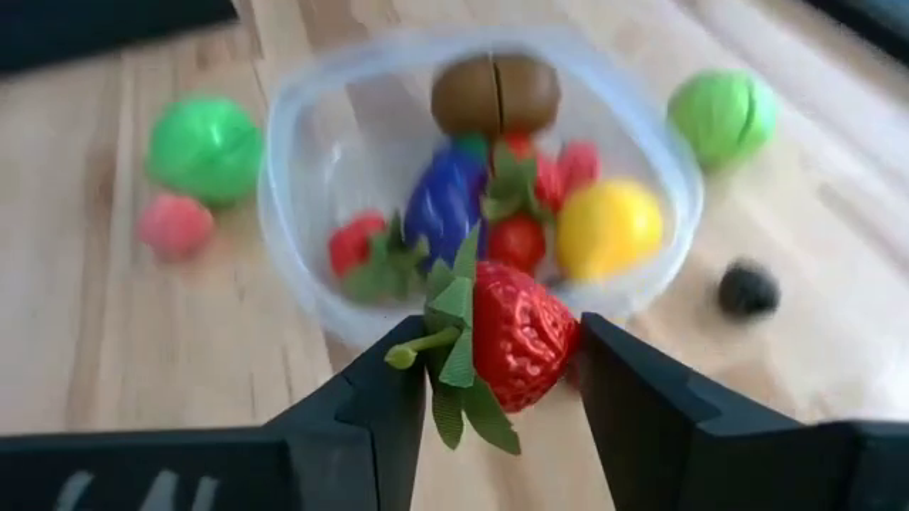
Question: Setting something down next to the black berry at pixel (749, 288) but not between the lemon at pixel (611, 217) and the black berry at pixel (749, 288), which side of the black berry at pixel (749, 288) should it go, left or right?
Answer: Right

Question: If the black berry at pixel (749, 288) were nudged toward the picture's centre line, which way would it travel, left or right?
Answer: Left

